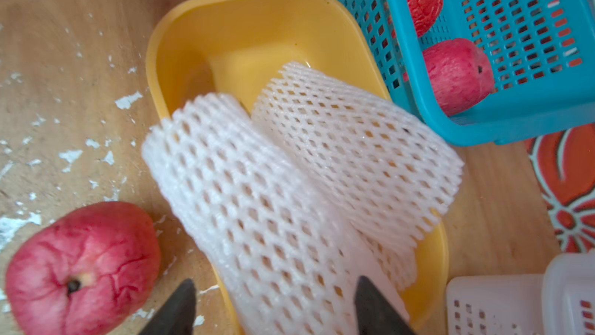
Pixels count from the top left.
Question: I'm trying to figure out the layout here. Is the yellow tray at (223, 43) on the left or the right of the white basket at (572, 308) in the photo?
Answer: left

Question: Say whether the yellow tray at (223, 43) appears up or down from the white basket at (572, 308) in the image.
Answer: up

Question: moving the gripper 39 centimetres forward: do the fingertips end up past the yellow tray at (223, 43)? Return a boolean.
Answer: true

